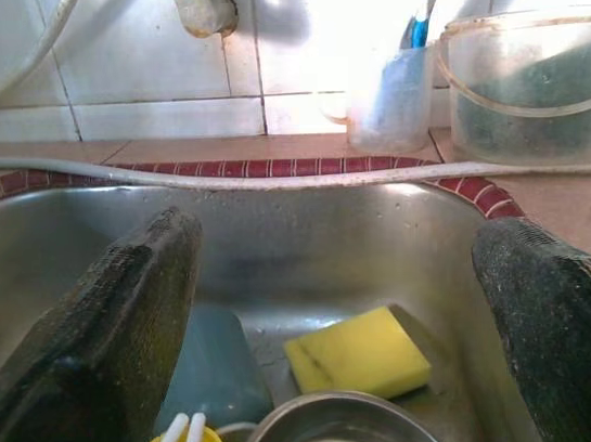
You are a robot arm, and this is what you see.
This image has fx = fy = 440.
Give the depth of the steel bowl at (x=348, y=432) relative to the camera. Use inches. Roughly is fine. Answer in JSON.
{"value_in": 11}

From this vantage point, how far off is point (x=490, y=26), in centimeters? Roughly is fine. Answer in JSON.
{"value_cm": 25}

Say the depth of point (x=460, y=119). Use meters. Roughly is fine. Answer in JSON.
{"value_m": 0.29}

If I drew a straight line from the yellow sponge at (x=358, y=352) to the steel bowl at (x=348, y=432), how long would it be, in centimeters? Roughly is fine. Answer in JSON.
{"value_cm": 7}

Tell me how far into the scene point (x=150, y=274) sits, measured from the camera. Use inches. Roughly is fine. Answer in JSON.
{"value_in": 3}

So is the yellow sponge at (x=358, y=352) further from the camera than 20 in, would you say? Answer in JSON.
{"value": false}

